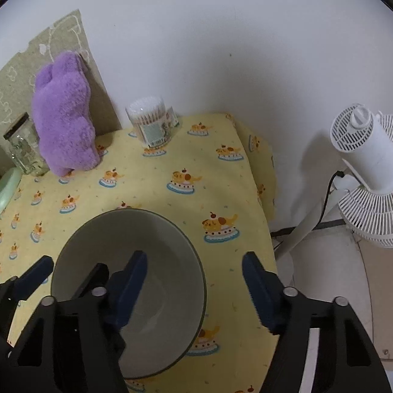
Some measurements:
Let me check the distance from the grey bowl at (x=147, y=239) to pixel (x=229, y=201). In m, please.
0.109 m
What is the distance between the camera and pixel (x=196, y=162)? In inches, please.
9.9 in
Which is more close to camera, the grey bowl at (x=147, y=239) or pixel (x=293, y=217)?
The grey bowl at (x=147, y=239)
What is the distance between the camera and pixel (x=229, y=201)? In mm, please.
211 mm
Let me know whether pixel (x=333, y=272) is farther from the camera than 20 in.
Yes
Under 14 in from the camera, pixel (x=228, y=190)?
Yes
